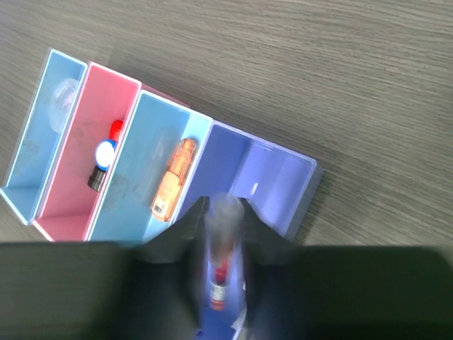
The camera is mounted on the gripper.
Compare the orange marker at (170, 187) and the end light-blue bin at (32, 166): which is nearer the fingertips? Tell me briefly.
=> Closest is the orange marker.
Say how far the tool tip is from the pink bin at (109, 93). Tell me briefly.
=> Something like 7.6in.
